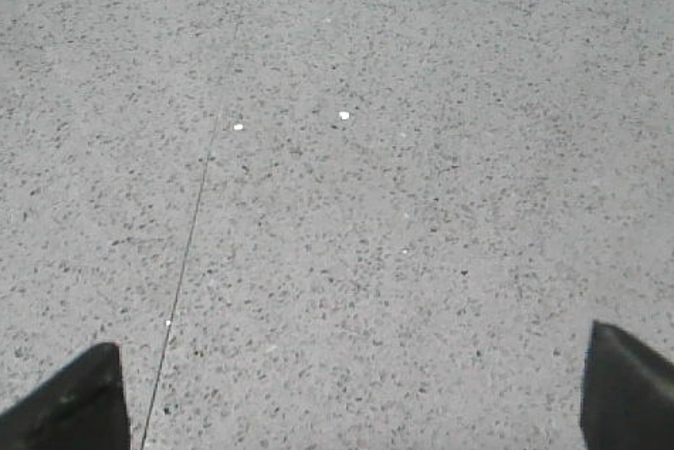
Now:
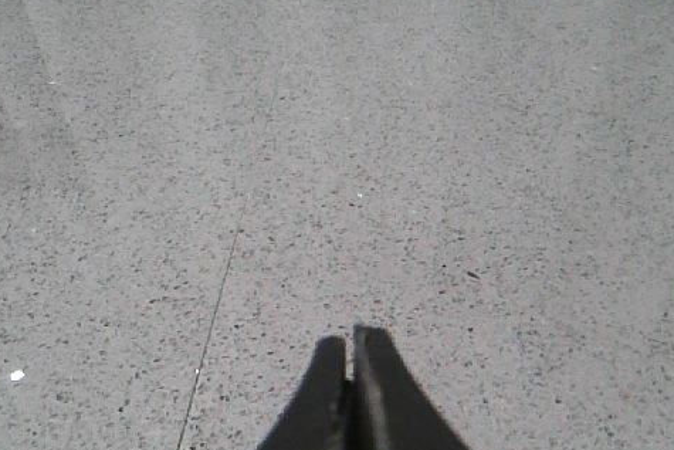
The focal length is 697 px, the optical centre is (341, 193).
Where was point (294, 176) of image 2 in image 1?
[269, 92]
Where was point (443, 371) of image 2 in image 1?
[434, 320]
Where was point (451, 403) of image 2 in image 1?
[443, 356]
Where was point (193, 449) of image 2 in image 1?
[167, 410]
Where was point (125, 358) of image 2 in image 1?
[88, 309]
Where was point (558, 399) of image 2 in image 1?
[556, 349]
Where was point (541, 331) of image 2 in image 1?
[540, 273]
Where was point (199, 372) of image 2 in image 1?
[170, 324]
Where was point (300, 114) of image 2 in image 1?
[275, 14]
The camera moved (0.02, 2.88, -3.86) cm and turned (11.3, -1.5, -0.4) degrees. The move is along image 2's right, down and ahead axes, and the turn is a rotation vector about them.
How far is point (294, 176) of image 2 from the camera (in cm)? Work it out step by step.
Same point in image 1: (269, 92)
Lens distortion: small
With the camera's turn undone = (269, 92) rotated by (-11.3, 1.5, 0.4) degrees = (288, 230)
Parallax in y = 230 - 176 = 54 px
Pixels from centre = 230 - 193 = 37 px
Depth = (focal length * move down - pixels from centre * move ahead) / parallax = (697 * 2.88 - 37 * (-3.86)) / 54 = (2007.36 - (-142.82)) / 54 = 2150.18 / 54 = 39.8 cm
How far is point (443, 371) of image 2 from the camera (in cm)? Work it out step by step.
Same point in image 1: (434, 320)
Lens distortion: small
With the camera's turn undone = (434, 320) rotated by (-11.3, 1.5, 0.4) degrees = (457, 471)
Parallax in y = 471 - 371 = 100 px
Pixels from centre = 471 - 193 = 278 px
Depth = (focal length * move down - pixels from centre * move ahead) / parallax = (697 * 2.88 - 278 * (-3.86)) / 100 = (2007.36 - (-1073.08)) / 100 = 3080.44 / 100 = 30.8 cm
